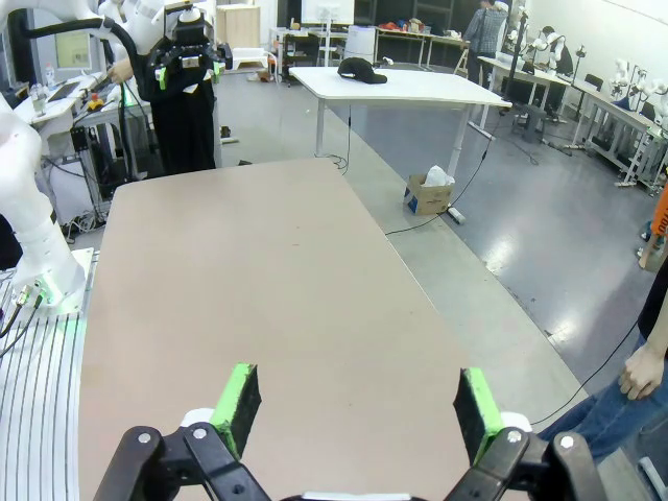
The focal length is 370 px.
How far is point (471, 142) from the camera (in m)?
3.858
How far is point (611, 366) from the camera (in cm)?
166.2
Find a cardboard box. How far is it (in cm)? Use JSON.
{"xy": [425, 200], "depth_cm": 254.9}
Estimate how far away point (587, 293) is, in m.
2.101
